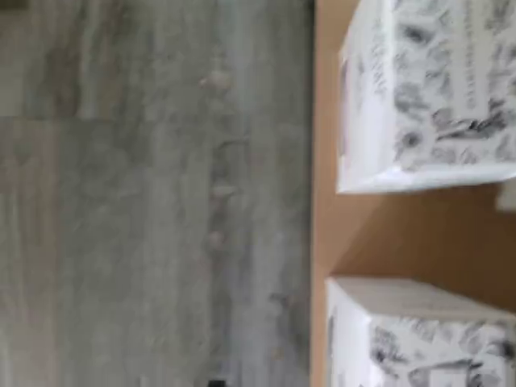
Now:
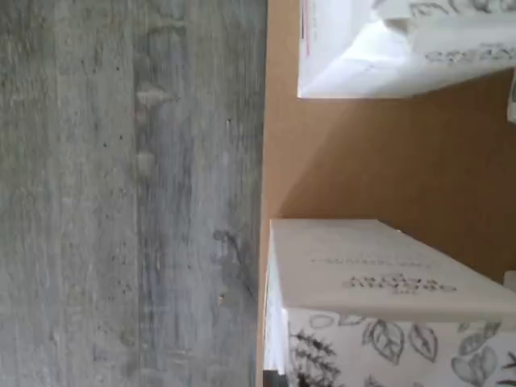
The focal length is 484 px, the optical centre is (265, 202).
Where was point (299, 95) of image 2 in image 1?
[336, 193]
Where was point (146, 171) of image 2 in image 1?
[217, 247]
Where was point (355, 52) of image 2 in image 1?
[383, 176]
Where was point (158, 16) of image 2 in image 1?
[229, 133]
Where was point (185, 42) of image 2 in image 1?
[248, 151]
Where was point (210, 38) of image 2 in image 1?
[267, 147]
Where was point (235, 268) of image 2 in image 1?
[286, 325]
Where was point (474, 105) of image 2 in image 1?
[468, 196]
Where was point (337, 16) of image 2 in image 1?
[371, 154]
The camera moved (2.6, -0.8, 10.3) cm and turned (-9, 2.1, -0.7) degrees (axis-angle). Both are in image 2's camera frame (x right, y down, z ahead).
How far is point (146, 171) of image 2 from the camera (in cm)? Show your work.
Match in image 1: (217, 247)
Lens distortion: small
Without the rotation = (217, 247) rotated by (9, -2.1, 0.7) degrees = (199, 170)
Parallax in x = 199 − 146 = 53 px
Pixels from centre = 199 − 265 = -66 px
Depth = (focal length × move right − pixels from centre × move ahead) / parallax = (484 × 2.6 − (-66) × 10.3) / 53 = (1258.4 − (-679.8)) / 53 = 1938.2 / 53 = 36.6 cm
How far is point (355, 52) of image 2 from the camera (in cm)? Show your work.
Match in image 1: (383, 176)
Lens distortion: small
Without the rotation = (383, 176) rotated by (9, -2.1, 0.7) degrees = (367, 100)
Parallax in y = 100 − 52 = 48 px
Pixels from centre = 100 − 202 = -102 px
Depth = (focal length × move down − pixels from centre × move ahead) / parallax = (484 × (-0.8) − (-102) × 10.3) / 48 = (-387.2 − (-1050.6)) / 48 = 663.4 / 48 = 13.8 cm
